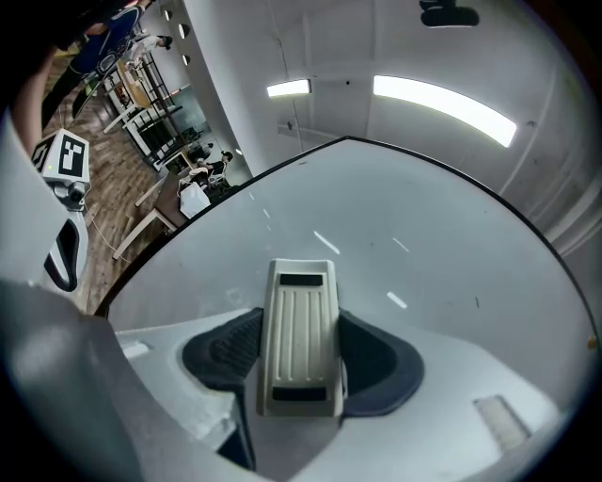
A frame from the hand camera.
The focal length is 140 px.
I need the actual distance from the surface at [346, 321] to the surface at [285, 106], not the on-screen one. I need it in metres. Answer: 4.338
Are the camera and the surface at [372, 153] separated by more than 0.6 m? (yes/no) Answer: no
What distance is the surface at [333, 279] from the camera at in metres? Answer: 0.100
